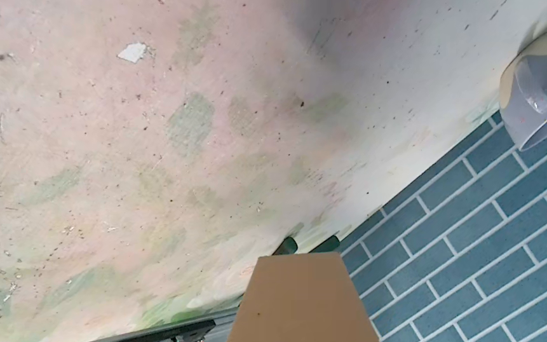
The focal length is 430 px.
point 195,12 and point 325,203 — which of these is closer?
point 195,12

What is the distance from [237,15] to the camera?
0.781ft

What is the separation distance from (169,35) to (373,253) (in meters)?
0.609

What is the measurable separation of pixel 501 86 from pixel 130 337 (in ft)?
1.711

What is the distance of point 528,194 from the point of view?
64.5cm

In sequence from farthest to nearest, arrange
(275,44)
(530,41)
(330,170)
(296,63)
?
(530,41) → (330,170) → (296,63) → (275,44)

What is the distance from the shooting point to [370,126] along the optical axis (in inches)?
16.73

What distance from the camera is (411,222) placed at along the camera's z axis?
72.9 cm

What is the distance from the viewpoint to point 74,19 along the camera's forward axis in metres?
0.195

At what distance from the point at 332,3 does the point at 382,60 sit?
3.55 inches

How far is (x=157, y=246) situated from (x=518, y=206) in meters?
0.560

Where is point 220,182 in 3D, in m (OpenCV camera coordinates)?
(-0.041, 0.012, 0.351)

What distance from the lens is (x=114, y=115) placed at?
24.1 centimetres

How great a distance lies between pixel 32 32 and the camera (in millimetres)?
190

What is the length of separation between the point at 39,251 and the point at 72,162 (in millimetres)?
80

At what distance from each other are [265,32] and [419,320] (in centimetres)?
59.6

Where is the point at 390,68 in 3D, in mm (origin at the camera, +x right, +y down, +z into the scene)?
(94, -72, 361)

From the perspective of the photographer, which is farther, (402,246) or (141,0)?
(402,246)

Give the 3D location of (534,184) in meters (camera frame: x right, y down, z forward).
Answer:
(0.408, 0.019, 0.644)

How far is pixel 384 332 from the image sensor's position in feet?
2.373

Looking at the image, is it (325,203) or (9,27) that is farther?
(325,203)

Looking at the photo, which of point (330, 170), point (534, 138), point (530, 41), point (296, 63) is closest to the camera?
point (296, 63)

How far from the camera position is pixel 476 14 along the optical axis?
37.5cm
